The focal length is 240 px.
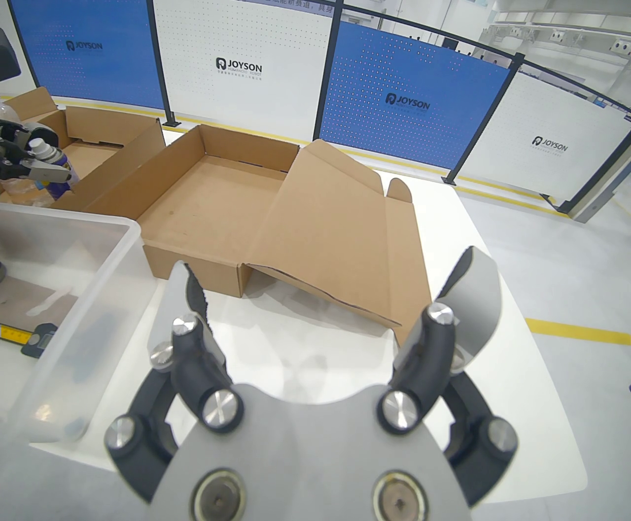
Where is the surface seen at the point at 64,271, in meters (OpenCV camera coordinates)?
(-0.323, 0.026, 0.283)

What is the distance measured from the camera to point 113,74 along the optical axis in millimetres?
2110

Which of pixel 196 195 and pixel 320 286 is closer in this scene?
pixel 320 286

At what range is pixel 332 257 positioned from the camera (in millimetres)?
323

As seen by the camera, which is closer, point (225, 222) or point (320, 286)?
point (320, 286)

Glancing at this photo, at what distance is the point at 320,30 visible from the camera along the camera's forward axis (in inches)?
69.29

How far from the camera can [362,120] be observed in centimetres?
220.9

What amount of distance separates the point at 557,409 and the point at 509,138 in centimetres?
271.5

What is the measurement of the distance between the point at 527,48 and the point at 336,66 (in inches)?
82.64

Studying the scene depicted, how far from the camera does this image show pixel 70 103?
2.35m

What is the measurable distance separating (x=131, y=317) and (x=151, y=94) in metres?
2.94

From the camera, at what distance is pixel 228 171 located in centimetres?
48.2

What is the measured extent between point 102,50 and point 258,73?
4.958 feet

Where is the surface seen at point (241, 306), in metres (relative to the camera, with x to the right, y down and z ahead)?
(-0.092, 0.070, 0.297)

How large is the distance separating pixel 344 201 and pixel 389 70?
2117 millimetres

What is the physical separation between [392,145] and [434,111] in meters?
0.45

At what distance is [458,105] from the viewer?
2001 mm

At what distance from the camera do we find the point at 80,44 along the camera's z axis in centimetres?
191.1

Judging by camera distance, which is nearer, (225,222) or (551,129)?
(225,222)

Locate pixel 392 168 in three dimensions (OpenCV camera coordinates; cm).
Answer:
(79.5, -83.0, 237.5)

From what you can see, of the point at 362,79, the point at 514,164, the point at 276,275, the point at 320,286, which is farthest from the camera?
the point at 514,164

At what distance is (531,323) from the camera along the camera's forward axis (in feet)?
4.37

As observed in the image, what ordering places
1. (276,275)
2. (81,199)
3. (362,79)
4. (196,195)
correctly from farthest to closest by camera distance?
(362,79) → (196,195) → (81,199) → (276,275)
